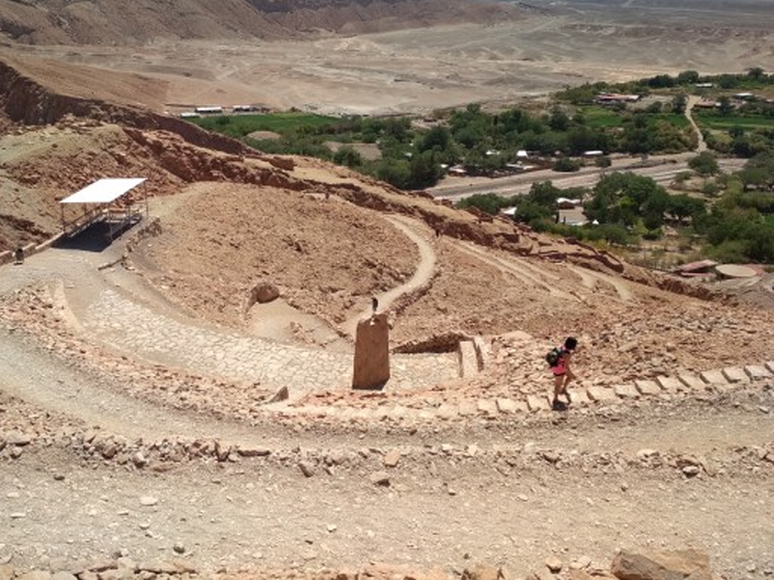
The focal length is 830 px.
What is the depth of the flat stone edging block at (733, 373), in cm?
946.1
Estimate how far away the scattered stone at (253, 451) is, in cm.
846.9
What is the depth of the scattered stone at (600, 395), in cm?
949.2
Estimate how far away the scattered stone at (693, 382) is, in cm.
947.7
